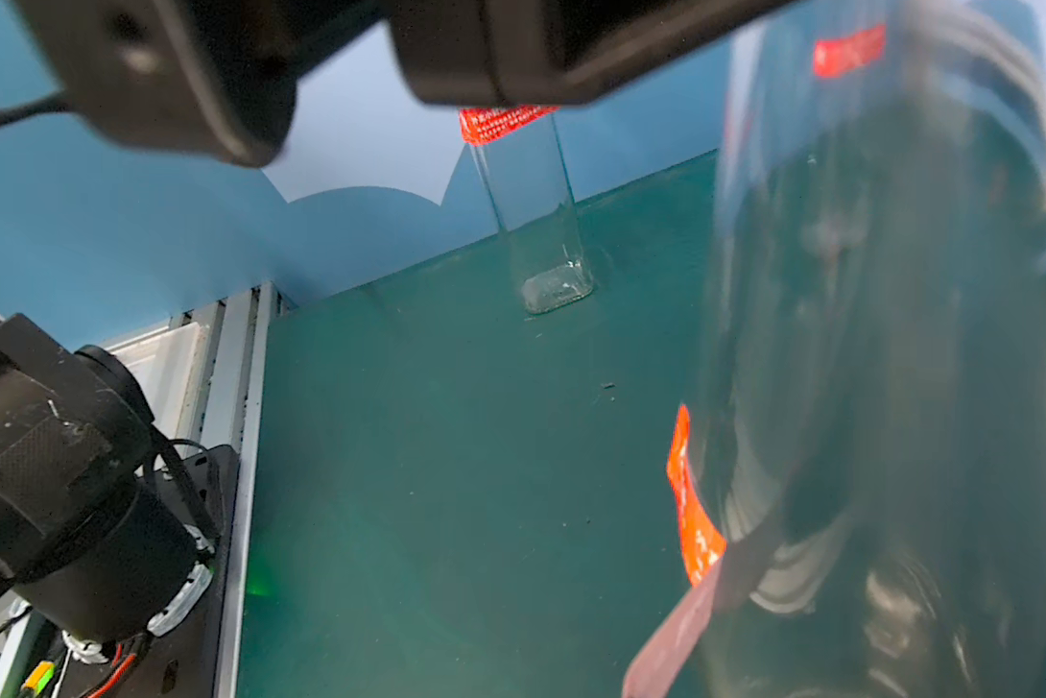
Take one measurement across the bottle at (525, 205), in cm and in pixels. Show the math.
Actual size ≈ 5.3 cm
Edges: (495, 213), (572, 195)
Size in pixels = √((572 − 495)² + (213 − 195)²) = 79 px
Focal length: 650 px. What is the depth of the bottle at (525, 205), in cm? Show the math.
Distance = focal length × actual size / size in pixels = 650 × 5.3 / 79 = 43.6 cm
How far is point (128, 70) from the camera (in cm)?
4.8
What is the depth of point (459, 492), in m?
0.37
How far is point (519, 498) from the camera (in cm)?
36.1
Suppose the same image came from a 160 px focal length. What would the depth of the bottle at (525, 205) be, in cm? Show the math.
Distance = focal length × actual size / size in pixels = 160 × 5.3 / 79 = 10.7 cm
